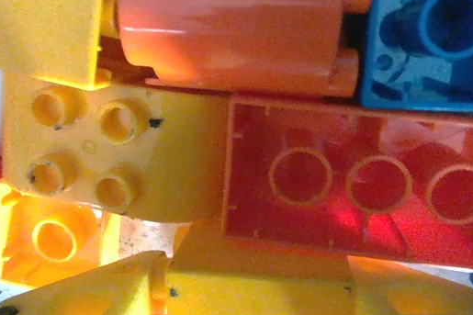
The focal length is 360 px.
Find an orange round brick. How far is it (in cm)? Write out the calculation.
Pixel: (236, 13)
Edge pixels: (117, 1), (343, 16)
Span in the image = sqrt((343 - 117)^2 + (16 - 1)^2) = 226 px
Physical span ≈ 3.8 cm
Depth = focal length * physical span / span in the image = 360 * 3.8 / 226 = 6.1 cm
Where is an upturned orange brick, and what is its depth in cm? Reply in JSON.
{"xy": [378, 187], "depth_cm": 7.9}
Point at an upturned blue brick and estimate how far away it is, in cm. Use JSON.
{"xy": [447, 22], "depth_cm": 7.5}
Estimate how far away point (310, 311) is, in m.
0.071
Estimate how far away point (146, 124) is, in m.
0.079
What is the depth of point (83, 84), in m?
0.066
